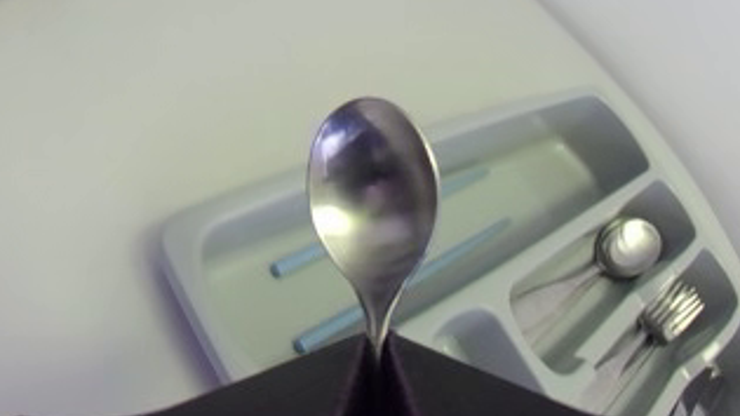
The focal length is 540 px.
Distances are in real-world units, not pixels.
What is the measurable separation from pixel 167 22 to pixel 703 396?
1.550 feet

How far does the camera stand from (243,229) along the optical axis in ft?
0.757

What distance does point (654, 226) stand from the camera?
0.383 m

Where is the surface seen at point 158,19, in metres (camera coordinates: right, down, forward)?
(-0.136, -0.121, 0.310)

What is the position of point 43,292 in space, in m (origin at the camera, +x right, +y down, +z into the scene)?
(-0.139, 0.036, 0.195)

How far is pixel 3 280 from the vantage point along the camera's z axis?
0.188 m

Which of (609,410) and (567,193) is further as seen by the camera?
(567,193)

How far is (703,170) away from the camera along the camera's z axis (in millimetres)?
565

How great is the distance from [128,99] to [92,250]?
9.4 cm

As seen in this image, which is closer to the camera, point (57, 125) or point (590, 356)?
point (57, 125)

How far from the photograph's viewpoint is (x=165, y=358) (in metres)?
0.207

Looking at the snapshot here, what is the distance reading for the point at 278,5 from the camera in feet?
1.214

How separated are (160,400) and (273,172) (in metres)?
0.136

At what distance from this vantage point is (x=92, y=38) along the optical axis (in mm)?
278

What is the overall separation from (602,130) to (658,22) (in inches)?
10.05

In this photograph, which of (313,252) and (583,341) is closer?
(313,252)

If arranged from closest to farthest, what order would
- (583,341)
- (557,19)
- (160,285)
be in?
1. (160,285)
2. (583,341)
3. (557,19)

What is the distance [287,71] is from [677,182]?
439 mm

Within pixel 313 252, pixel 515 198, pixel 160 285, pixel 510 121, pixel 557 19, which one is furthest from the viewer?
pixel 557 19

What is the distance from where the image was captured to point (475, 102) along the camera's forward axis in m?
0.411

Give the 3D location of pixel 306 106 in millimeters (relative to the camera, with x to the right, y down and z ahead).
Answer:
(-39, -62, 325)

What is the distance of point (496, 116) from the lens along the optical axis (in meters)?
0.316
